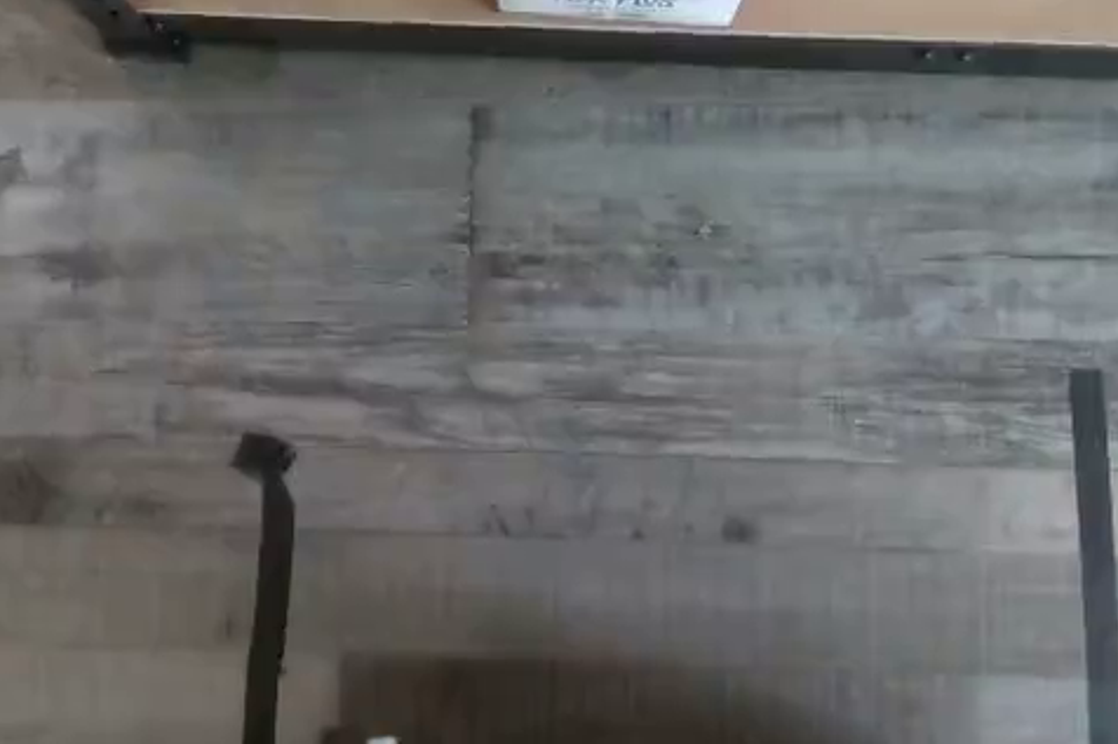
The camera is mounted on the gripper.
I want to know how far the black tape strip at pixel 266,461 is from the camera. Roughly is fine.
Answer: 81 cm
